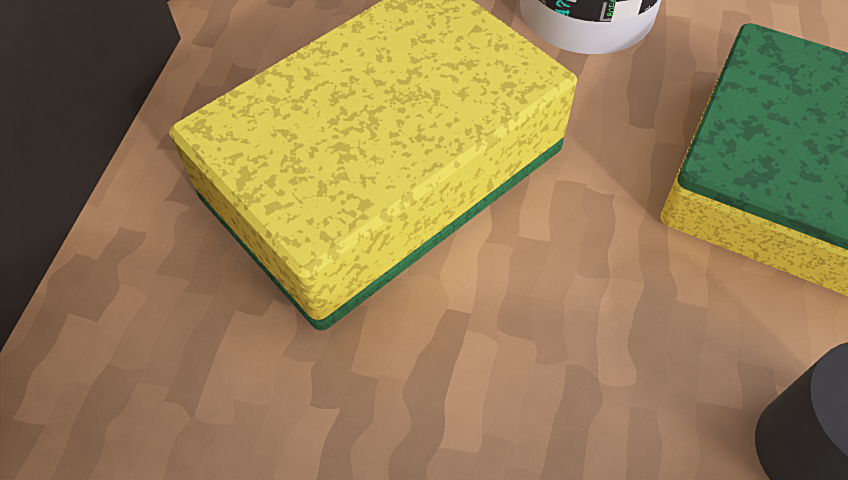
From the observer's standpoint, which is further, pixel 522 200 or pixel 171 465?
pixel 522 200

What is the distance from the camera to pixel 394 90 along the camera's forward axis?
0.216 m

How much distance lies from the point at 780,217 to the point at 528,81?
3.11 inches

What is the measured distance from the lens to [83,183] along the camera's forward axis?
0.235 m

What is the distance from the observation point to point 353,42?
8.92 inches

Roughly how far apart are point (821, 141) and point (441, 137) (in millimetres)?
109

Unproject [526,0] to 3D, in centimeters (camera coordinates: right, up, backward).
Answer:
(3.7, 8.8, -27.2)

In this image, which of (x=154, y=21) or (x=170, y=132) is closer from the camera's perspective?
(x=170, y=132)

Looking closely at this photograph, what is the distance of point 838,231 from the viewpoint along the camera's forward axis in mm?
198

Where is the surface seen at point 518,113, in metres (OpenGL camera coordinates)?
(0.027, 0.036, -0.211)

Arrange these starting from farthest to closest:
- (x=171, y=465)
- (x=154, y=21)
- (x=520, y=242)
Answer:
(x=154, y=21)
(x=520, y=242)
(x=171, y=465)

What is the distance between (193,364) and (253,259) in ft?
0.117

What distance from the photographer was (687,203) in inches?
8.49

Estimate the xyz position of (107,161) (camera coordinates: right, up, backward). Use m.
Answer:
(-0.104, 0.026, -0.245)

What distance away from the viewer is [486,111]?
0.211 meters

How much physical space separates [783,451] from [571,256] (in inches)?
3.04

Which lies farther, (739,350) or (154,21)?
(154,21)

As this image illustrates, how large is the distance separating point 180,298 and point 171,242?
20 millimetres

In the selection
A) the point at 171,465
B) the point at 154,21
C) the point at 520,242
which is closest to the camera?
the point at 171,465

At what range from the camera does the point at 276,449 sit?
0.195 meters

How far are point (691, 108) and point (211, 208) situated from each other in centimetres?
16.3

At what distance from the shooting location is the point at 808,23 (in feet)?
0.907

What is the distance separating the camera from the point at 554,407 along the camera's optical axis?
200 millimetres
